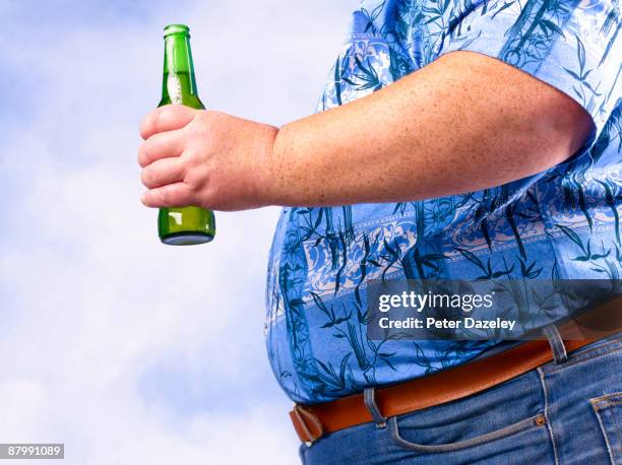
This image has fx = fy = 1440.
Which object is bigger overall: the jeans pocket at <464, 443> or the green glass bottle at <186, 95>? The green glass bottle.
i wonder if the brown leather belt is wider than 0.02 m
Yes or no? Yes.
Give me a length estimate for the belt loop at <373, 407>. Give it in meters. 0.04 m.
